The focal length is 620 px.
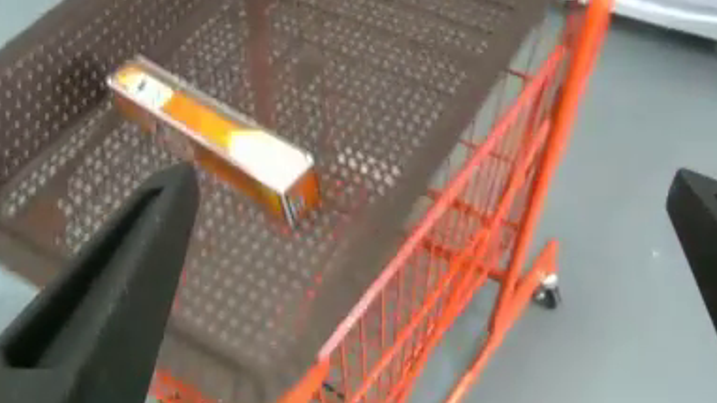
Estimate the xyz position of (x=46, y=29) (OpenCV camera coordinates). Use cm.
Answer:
(-26.5, -14.7, 53.8)

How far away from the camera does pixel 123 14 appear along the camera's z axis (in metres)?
0.586

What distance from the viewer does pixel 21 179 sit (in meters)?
0.538

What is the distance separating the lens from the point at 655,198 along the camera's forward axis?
1377 millimetres

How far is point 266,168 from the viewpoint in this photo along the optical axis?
0.463 m

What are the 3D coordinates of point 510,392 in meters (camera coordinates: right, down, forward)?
(0.292, 0.365, 1.160)

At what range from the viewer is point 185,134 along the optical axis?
493 mm

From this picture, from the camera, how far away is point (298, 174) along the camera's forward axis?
18.15 inches

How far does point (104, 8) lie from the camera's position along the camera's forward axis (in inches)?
22.52

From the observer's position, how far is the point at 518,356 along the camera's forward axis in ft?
3.925

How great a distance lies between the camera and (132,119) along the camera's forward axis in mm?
561

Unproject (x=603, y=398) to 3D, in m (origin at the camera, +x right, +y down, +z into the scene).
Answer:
(0.466, 0.375, 1.145)
